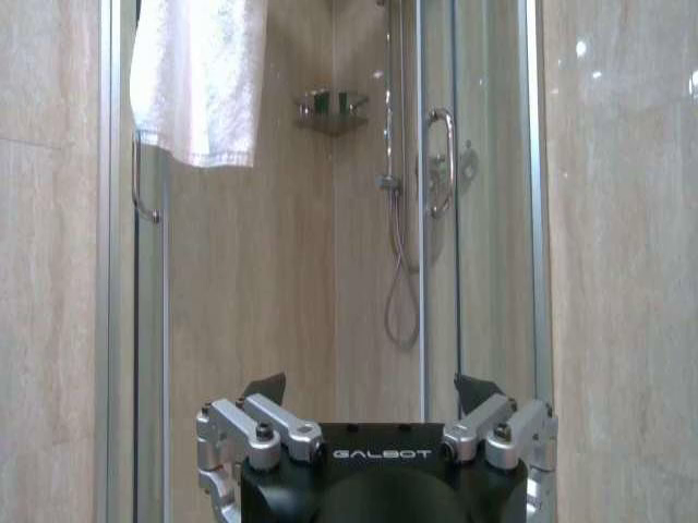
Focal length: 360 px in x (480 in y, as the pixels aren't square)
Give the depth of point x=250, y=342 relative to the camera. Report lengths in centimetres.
130.9 centimetres.
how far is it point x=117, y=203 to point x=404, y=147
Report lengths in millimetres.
923 millimetres.
